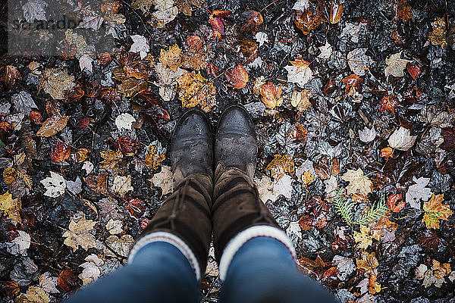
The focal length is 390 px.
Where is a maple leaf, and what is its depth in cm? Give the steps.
Pixel: (196, 92)
Endpoints: (180, 77), (214, 105)
Apparent size = √((214 - 180)² + (105 - 77)²) = 44 px
True size ≈ 10.9 cm
Distance = focal length · true size / apparent size = 390 · 10.9 / 44 = 96.6 cm
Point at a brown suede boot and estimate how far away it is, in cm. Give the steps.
Pixel: (237, 188)
Endpoints: (222, 278), (233, 107)
Apparent size = √((233 - 222)² + (278 - 107)²) = 171 px
True size ≈ 32.7 cm
Distance = focal length · true size / apparent size = 390 · 32.7 / 171 = 74.6 cm
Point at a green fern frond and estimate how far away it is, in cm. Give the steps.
Pixel: (365, 217)
Endpoints: (334, 206), (386, 215)
Apparent size = √((386 - 334)² + (215 - 206)²) = 53 px
True size ≈ 12.9 cm
Distance = focal length · true size / apparent size = 390 · 12.9 / 53 = 94.9 cm
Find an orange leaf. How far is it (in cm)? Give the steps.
Pixel: (435, 211)
Endpoints: (429, 227), (441, 194)
Apparent size = √((441 - 429)² + (227 - 194)²) = 35 px
True size ≈ 8.7 cm
Distance = focal length · true size / apparent size = 390 · 8.7 / 35 = 96.9 cm
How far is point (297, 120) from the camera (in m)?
0.936
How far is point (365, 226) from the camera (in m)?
0.954
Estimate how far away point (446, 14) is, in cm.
91.4
